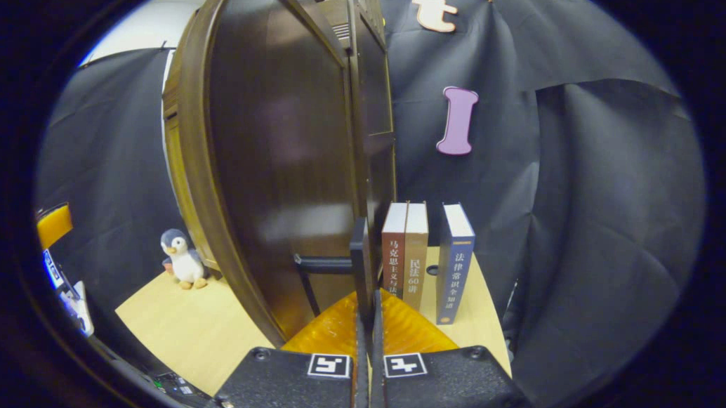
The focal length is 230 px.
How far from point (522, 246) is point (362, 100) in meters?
0.968

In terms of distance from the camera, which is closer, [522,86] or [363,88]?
[363,88]

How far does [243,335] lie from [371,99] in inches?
25.69

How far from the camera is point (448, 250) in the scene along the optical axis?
371 millimetres

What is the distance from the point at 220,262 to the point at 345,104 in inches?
10.63

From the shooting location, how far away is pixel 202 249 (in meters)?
0.530

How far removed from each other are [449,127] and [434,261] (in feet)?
1.833

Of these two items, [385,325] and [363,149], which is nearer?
[385,325]

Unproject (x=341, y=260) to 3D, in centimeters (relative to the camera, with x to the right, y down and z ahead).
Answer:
(-1.4, 4.0, 13.7)

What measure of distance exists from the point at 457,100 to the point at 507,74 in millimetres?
292

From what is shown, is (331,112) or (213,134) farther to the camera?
(331,112)

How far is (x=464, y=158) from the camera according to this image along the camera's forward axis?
79.8cm

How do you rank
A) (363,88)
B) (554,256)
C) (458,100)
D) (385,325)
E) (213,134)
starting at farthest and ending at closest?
(458,100), (554,256), (363,88), (385,325), (213,134)

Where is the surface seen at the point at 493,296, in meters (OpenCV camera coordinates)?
(0.687, 0.555, 0.938)

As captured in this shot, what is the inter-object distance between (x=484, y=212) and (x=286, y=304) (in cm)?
91.7

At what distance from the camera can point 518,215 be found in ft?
2.608

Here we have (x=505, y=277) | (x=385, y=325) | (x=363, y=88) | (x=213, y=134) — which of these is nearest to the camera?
(x=213, y=134)

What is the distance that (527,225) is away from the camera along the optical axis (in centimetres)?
78.3

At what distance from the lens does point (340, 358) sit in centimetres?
6.5

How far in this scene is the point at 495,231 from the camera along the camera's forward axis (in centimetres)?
85.2

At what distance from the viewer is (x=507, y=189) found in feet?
2.595

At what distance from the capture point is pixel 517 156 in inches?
29.01

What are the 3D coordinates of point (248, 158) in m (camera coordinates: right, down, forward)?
(-0.057, -0.026, 0.099)
